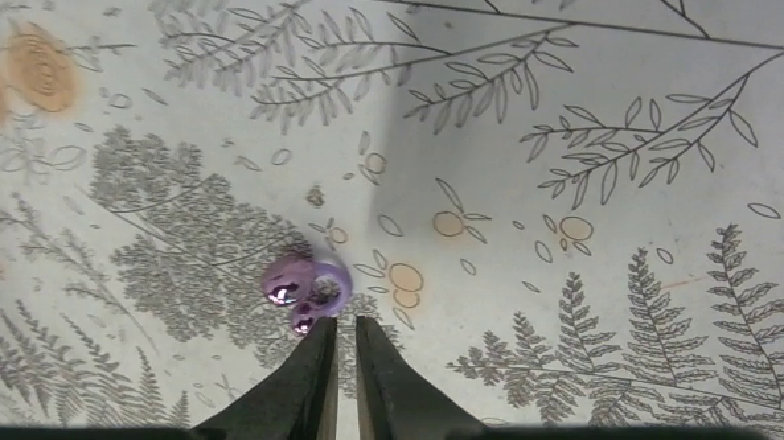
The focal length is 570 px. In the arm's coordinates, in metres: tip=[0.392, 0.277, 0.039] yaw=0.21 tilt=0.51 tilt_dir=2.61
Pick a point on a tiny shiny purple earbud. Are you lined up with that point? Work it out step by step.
Tiny shiny purple earbud: pixel (291, 275)
Going straight down, the gripper lands at: (390, 264)
Error right in the picture ≈ -0.030 m
Error up in the picture ≈ -0.007 m
Picture right, in the arm's axes = (cos(yaw), sin(yaw)) = (cos(0.21), sin(0.21)) = (0.978, 0.208)
Picture up, in the arm's axes = (-sin(yaw), cos(yaw)) = (-0.208, 0.978)
Move = error right * picture right + error up * picture up = -0.030 * (0.978, 0.208) + (-0.007) * (-0.208, 0.978) = (-0.028, -0.013) m
Goal = tip + move = (0.392, 0.277) + (-0.028, -0.013) = (0.364, 0.264) m
Length of the move = sqrt((-0.028)^2 + (-0.013)^2) = 0.031 m
Lined up (within 0.02 m)? 0.031 >= 0.02, so no
